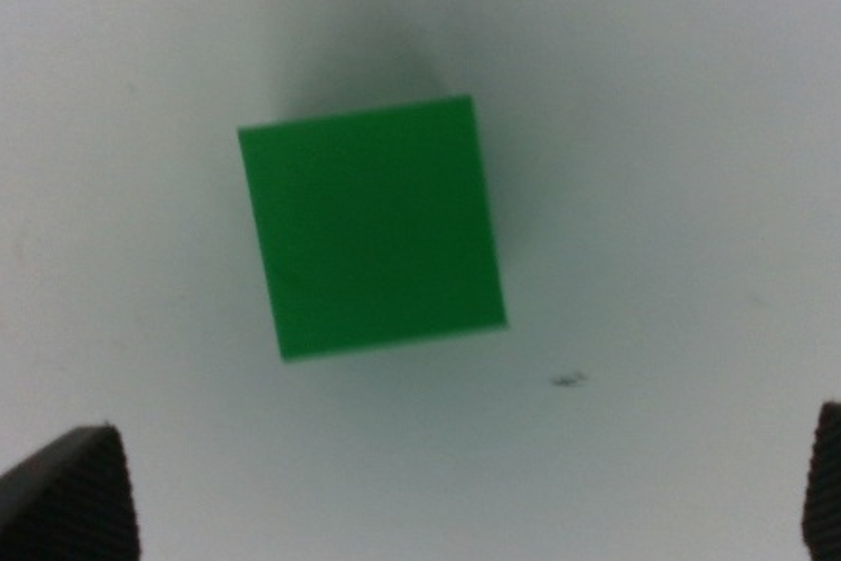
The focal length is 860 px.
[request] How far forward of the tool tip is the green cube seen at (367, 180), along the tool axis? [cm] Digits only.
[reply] 7.0
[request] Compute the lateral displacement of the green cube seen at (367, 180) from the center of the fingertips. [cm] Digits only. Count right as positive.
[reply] -2.1
